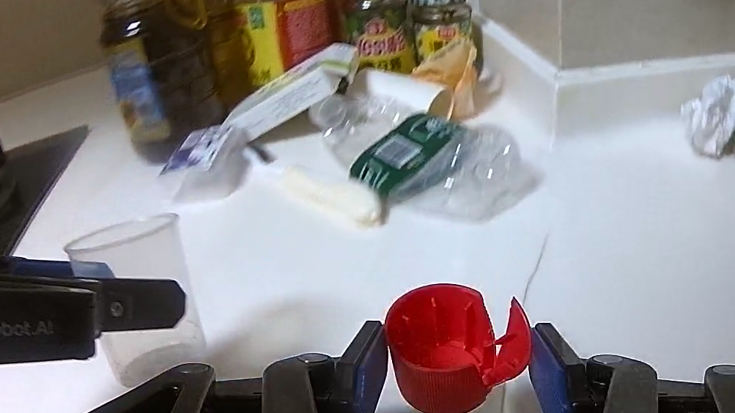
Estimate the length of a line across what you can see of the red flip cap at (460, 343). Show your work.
True size ~ 3.3 cm
Opposite edges: (447, 284), (475, 407)
Apparent size = sqrt((475 - 447)**2 + (407 - 284)**2) = 126 px
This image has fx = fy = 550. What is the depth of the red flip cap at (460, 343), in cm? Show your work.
Distance from the camera = focal length * true size / apparent size = 550 * 3.3 / 126 = 14.4 cm
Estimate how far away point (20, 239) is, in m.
0.391
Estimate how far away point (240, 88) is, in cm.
53.5
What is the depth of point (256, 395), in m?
0.086
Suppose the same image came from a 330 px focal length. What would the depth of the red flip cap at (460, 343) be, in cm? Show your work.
Distance from the camera = focal length * true size / apparent size = 330 * 3.3 / 126 = 8.6 cm
